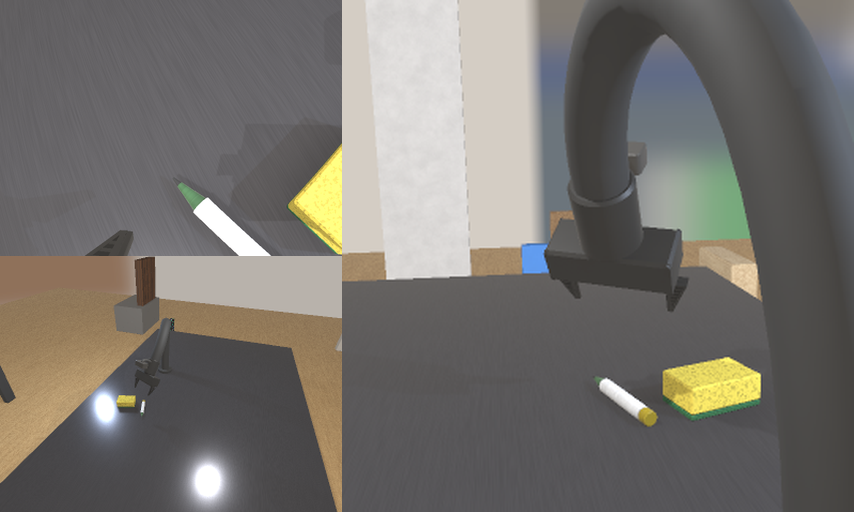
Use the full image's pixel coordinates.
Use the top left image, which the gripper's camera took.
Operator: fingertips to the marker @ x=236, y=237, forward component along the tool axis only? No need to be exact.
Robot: 0.08 meters.
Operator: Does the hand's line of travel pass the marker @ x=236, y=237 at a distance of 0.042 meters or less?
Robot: No.
